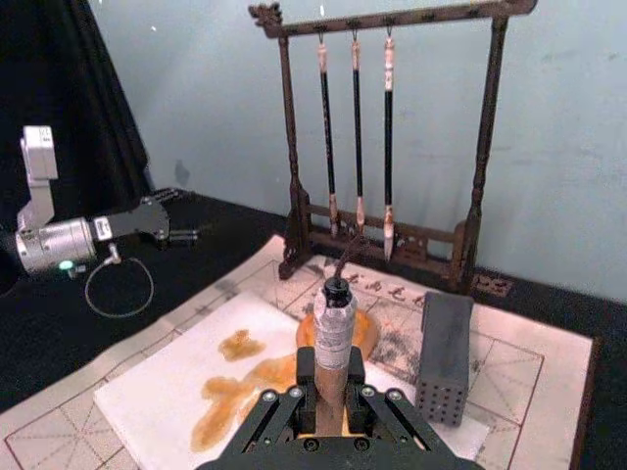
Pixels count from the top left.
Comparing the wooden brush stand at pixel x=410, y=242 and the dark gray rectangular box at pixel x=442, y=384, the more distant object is the wooden brush stand.
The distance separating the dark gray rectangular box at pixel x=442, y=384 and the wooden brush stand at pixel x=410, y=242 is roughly 0.21 m.
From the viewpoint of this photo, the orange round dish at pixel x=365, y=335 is 0.45 m away.
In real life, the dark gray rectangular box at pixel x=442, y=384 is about 0.13 m long.
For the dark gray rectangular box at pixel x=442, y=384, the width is 0.04 m.
